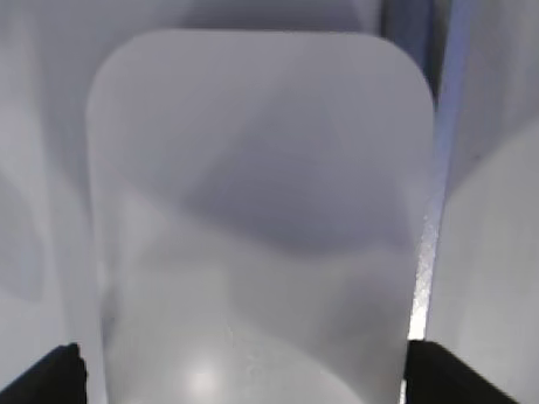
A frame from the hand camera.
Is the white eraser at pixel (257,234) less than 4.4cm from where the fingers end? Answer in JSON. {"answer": true}
